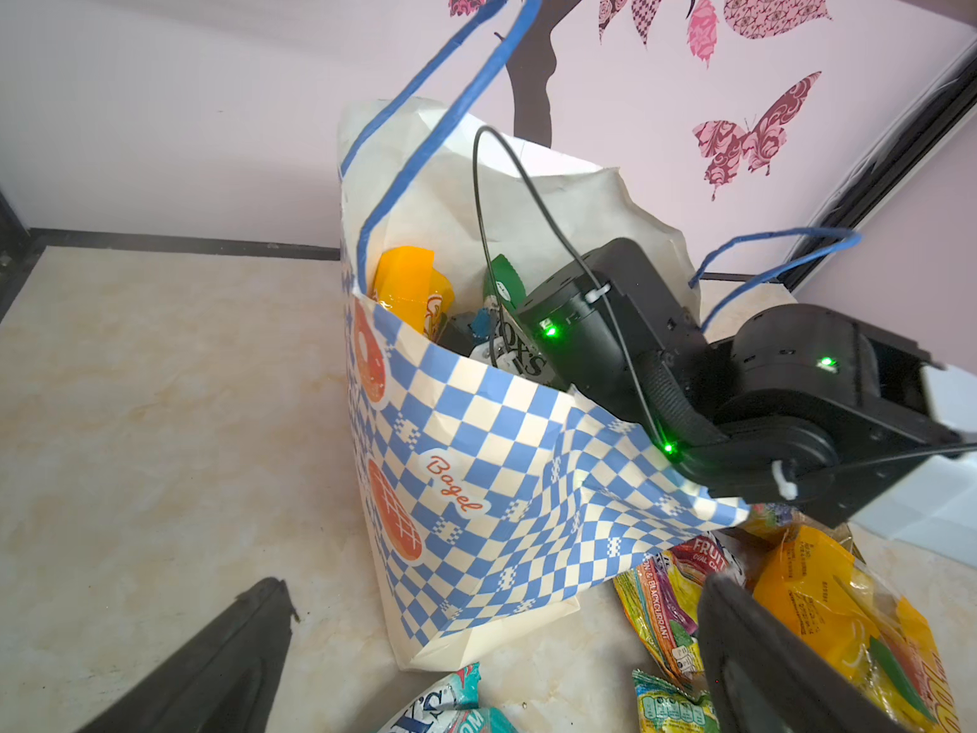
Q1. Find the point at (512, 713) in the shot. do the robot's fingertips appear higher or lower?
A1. Higher.

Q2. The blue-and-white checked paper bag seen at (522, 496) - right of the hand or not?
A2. Yes.

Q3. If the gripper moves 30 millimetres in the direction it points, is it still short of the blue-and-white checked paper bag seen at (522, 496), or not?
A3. Yes.

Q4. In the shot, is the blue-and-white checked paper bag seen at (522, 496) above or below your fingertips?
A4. Above.

